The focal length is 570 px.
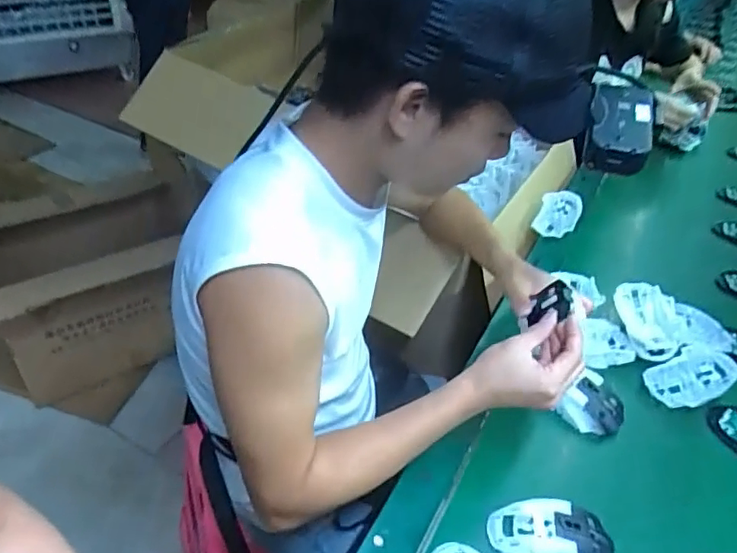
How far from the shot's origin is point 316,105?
1.734ft

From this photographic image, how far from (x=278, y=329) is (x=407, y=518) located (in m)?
0.25

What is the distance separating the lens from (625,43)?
131.4cm

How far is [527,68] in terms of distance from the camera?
41.3 centimetres

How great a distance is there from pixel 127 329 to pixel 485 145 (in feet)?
4.32

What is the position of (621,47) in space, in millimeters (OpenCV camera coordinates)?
(578, -524, 1318)

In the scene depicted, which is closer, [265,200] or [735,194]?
[265,200]

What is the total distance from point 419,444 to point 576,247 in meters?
0.53

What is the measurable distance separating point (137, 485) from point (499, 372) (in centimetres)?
111.3

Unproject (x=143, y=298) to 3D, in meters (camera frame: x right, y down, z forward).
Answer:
(-0.597, 0.057, 1.476)

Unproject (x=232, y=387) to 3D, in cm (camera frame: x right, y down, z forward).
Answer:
(-12.5, 10.2, 51.4)

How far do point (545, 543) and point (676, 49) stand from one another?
4.230ft

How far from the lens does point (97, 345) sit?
147.6 centimetres

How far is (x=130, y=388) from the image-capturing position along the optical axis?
1.68m

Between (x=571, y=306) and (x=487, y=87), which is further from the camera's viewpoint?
(x=571, y=306)

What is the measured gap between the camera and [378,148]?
0.51 metres

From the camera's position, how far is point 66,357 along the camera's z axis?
1.43 meters

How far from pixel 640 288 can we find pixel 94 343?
1292 mm

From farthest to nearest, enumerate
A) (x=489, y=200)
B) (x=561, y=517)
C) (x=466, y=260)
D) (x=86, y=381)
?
1. (x=86, y=381)
2. (x=489, y=200)
3. (x=466, y=260)
4. (x=561, y=517)

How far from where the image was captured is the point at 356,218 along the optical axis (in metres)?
0.55

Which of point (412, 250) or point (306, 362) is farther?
point (412, 250)

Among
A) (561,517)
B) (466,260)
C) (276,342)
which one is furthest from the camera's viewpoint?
(466,260)

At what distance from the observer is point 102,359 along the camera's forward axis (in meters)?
1.52
